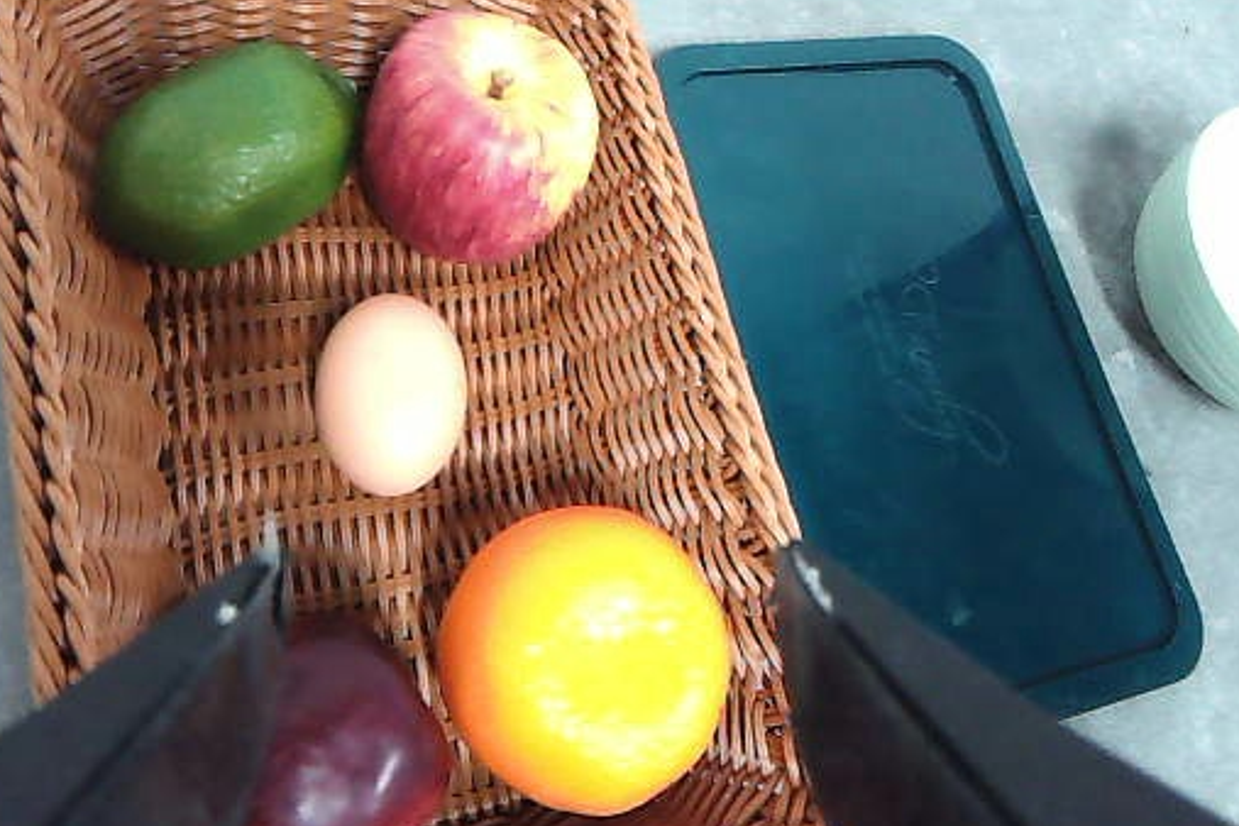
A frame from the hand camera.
I'm curious how wide the egg is. I need it in centimeters.
Answer:
4
Give the 3D distance separating the red apple at [480, 118] and the green fruit at [230, 152]. I need it in centimeters.
Answer:
7
Width of the red apple at [480, 118] please. I need it in centimeters.
Answer:
7
Planning a pinch grasp: is the green fruit narrower than the 9 centimetres finger gap?
Answer:
yes
What size is the green fruit along its longest edge (centimeters)?
Answer:
8
Length of the egg (centimeters)?
Answer:
6
